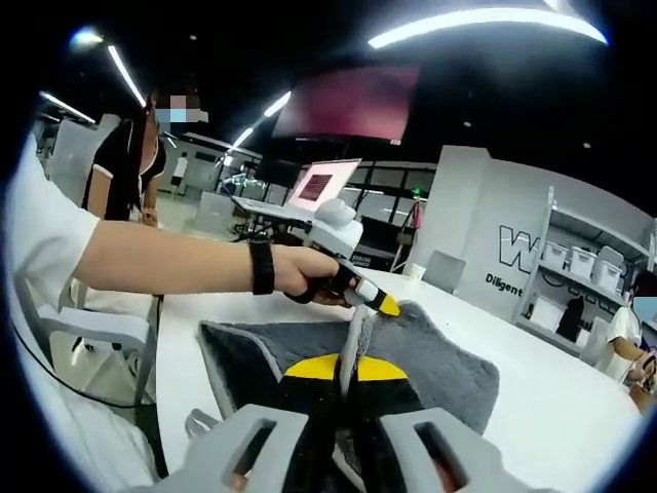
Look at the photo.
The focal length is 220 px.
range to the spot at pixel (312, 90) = 70.8 centimeters
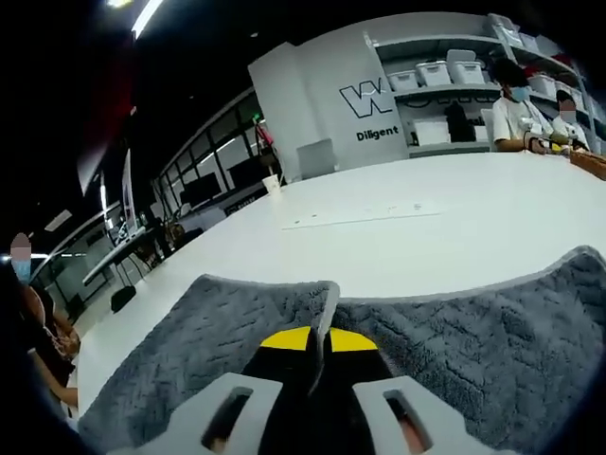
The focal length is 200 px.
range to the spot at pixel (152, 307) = 25.5 centimeters
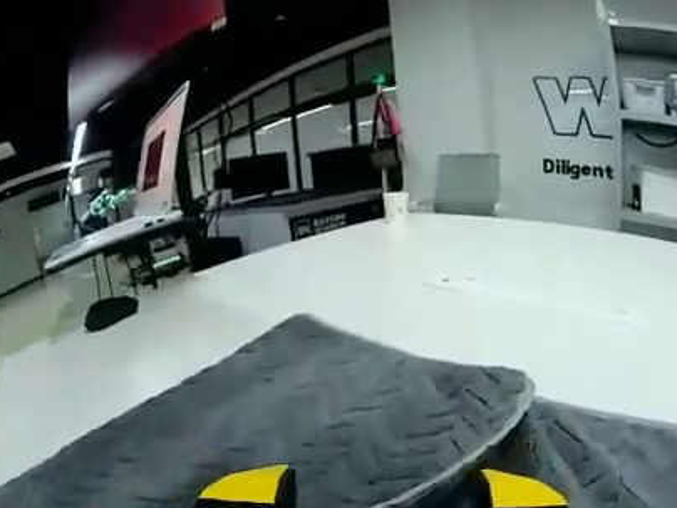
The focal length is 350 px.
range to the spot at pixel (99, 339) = 40.3 centimeters
